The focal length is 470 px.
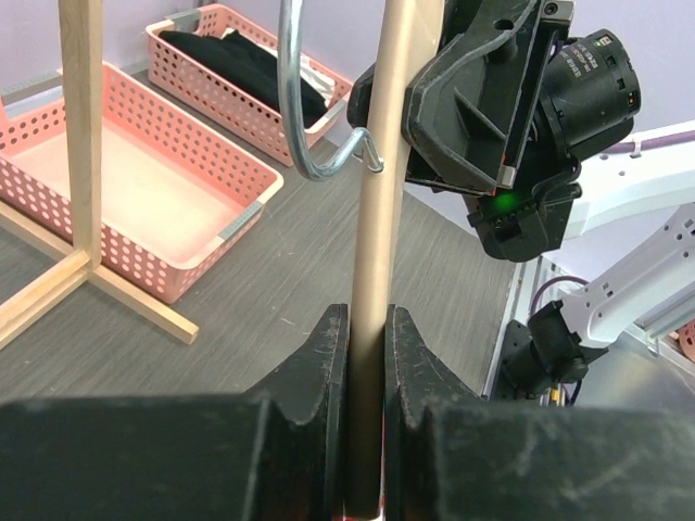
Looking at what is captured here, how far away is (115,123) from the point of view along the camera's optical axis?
2.184 feet

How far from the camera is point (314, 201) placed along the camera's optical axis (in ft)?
2.419

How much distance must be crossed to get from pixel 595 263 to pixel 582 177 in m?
0.589

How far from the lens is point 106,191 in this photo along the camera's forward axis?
23.40 inches

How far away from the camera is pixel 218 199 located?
0.658 meters

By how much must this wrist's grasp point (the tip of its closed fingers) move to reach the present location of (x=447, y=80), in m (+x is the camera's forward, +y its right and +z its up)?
(0.007, 0.030, 0.079)

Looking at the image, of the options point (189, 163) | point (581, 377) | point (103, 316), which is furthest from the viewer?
point (189, 163)

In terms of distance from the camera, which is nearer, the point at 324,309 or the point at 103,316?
the point at 103,316

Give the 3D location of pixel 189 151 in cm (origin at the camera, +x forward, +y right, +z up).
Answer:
(64.7, -21.4, 14.8)

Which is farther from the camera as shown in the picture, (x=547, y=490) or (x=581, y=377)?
(x=581, y=377)

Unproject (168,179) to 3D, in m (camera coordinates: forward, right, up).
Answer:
(0.645, -0.241, 0.109)

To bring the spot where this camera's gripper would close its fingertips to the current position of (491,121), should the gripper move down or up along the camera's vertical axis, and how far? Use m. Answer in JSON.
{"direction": "up", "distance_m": 0.079}

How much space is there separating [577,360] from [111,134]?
26.57 inches

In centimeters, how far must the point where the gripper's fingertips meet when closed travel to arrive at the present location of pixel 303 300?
46.3

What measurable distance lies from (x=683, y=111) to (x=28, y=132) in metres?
0.872

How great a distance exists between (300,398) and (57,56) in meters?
0.764

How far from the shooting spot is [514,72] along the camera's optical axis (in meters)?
0.199

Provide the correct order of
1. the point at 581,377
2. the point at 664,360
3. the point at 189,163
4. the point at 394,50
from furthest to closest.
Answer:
1. the point at 664,360
2. the point at 189,163
3. the point at 581,377
4. the point at 394,50

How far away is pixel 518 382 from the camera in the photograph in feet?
2.045

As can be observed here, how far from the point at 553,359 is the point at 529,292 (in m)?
0.252

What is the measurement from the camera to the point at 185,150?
649mm

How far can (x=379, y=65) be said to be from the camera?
0.145 m

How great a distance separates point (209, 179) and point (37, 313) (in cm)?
28.0

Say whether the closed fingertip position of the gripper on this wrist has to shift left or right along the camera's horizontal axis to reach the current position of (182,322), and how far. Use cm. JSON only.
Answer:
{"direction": "left", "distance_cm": 17.7}

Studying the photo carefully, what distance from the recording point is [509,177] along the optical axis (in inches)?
8.17

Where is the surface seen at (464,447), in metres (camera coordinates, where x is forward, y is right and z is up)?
(0.034, 0.009, -0.014)

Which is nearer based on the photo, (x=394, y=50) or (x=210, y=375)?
(x=394, y=50)
